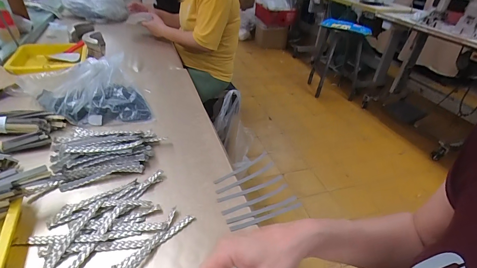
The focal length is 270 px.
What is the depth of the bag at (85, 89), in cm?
64.9
